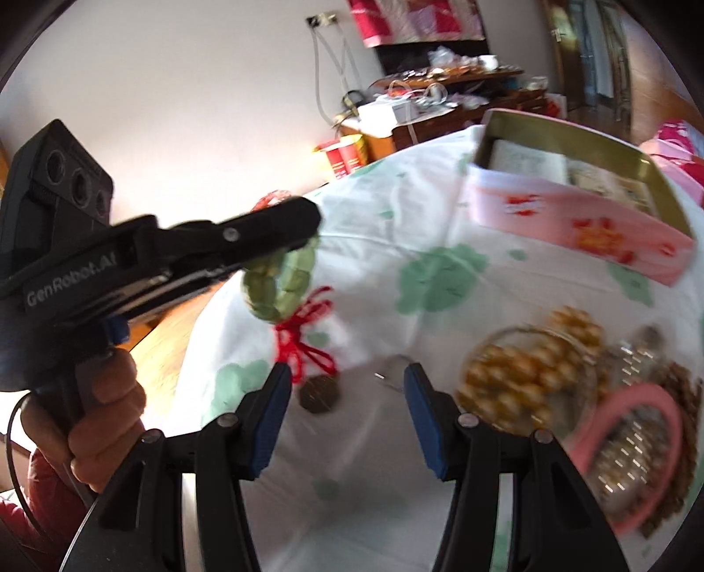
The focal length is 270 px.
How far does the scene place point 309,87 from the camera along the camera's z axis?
1026mm

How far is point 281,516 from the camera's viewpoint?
0.291ft

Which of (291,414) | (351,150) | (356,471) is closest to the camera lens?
(356,471)

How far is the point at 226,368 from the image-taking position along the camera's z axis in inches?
5.94

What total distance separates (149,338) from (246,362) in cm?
160.2

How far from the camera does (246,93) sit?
3.127ft

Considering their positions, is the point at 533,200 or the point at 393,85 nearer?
the point at 533,200

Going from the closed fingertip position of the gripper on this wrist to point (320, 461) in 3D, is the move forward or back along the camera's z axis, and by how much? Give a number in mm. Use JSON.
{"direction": "back", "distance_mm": 26}

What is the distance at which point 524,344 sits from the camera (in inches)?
4.12

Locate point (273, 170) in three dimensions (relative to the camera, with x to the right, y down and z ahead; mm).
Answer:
(-370, -690, 1278)

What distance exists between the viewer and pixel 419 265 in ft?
0.515

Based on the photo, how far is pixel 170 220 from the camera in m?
1.230

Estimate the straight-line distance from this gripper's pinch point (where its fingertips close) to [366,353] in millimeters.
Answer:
15

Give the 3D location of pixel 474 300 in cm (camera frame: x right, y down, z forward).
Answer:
(7.0, 0.0, 13.1)

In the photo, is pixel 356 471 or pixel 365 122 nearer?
pixel 356 471

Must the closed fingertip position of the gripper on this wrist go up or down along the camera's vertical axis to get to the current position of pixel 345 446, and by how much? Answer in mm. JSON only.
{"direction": "down", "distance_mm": 27}

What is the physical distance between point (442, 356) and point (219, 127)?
1.415 metres

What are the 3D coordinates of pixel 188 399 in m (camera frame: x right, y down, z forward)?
(-0.101, 0.064, 0.146)

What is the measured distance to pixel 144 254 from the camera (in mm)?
61

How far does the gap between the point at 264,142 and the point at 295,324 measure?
1.354 m

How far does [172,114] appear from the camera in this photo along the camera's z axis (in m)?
0.866

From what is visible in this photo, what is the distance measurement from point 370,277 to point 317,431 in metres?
0.093

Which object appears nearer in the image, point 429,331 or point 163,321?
point 429,331

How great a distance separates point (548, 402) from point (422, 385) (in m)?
0.060

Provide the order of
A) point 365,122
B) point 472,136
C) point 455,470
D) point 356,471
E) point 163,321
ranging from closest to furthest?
1. point 455,470
2. point 356,471
3. point 472,136
4. point 365,122
5. point 163,321

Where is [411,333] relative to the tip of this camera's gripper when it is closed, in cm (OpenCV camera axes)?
(3.3, -2.0, 0.3)

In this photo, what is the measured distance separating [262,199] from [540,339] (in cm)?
141.8
